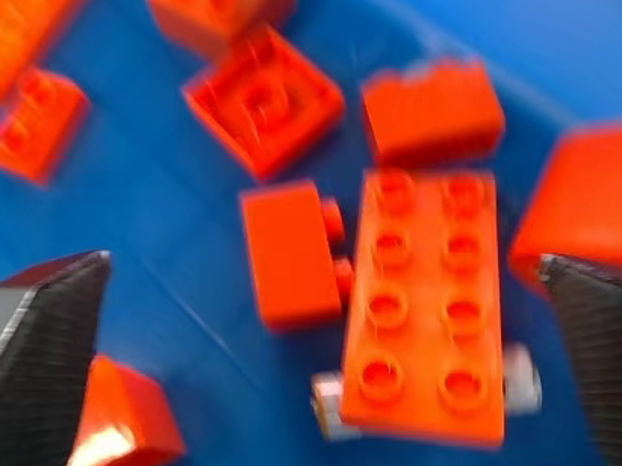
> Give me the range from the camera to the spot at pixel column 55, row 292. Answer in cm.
7.6 cm
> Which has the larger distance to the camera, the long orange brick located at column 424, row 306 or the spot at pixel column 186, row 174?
The spot at pixel column 186, row 174
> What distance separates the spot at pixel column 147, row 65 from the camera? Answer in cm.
17.8 cm
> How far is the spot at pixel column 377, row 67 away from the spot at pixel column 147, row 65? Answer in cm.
6.9 cm
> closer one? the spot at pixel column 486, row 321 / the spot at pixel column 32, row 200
The spot at pixel column 486, row 321
